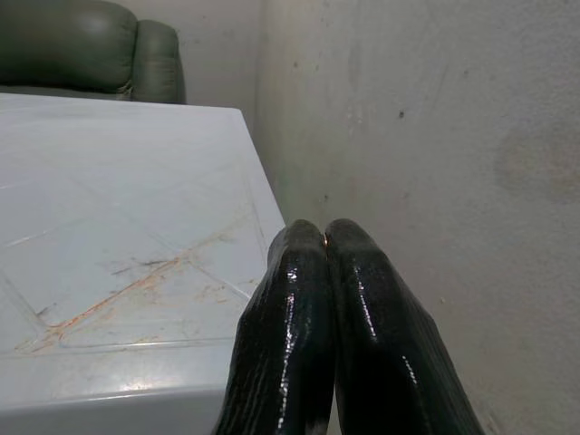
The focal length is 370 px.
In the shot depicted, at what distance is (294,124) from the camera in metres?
0.909

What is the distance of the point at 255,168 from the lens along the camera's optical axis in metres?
0.505

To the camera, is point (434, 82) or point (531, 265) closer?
point (531, 265)

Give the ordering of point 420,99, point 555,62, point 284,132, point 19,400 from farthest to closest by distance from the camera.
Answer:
point 284,132, point 420,99, point 555,62, point 19,400

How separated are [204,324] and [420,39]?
0.339 m

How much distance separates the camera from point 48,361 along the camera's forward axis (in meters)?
0.188

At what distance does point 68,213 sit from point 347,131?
0.402 metres

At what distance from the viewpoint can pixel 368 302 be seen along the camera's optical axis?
0.064m

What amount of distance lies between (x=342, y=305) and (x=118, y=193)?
0.371 metres

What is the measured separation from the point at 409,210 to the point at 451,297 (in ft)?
0.346

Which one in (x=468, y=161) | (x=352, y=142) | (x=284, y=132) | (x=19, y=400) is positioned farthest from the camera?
(x=284, y=132)

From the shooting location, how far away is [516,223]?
0.247 meters

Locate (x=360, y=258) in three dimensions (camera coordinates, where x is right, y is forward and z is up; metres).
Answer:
(0.014, 0.073, -0.008)

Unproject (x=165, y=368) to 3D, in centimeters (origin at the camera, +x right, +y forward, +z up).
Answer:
(-6.4, 19.3, -7.9)

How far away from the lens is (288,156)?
37.48 inches

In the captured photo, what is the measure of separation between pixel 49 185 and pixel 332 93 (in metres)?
0.465

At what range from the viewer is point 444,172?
32.6cm

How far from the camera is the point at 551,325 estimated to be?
22.3 cm

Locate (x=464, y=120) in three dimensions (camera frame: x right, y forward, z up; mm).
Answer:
(144, 301, 80)

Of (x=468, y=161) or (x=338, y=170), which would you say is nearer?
(x=468, y=161)

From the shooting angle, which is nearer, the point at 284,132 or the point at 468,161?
the point at 468,161

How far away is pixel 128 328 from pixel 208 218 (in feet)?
0.500

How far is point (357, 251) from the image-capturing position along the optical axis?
2.96 inches
